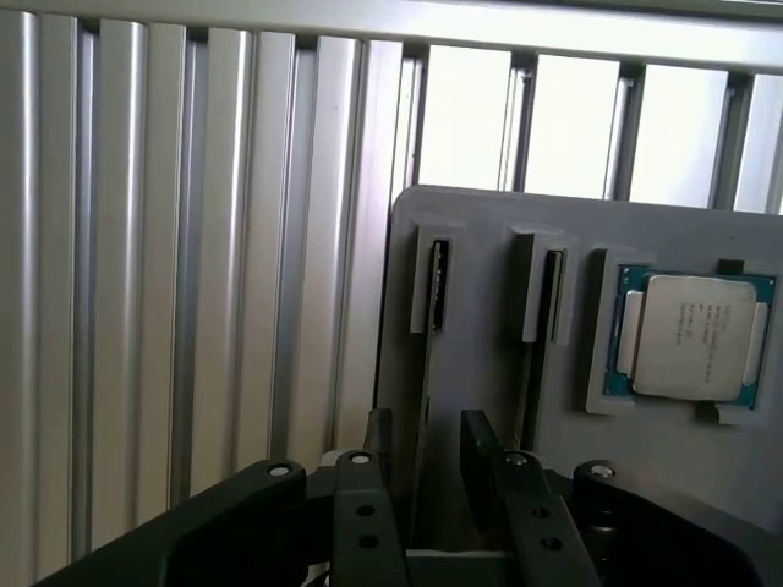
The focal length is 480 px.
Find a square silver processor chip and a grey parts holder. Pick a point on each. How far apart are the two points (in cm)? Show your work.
Square silver processor chip: pixel (697, 318), depth ≈ 16.2 cm
Grey parts holder: pixel (526, 280), depth ≈ 15.6 cm
Gap across the image ≈ 6.2 cm
Depth gap = 16.2 − 15.6 = 0.6 cm
Distance = √(gap across the image² + depth gap²) = √(6.2² + 0.6²) = 6.2 cm
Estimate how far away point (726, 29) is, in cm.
17.3
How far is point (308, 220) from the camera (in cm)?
18.2
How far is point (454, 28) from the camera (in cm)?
17.4
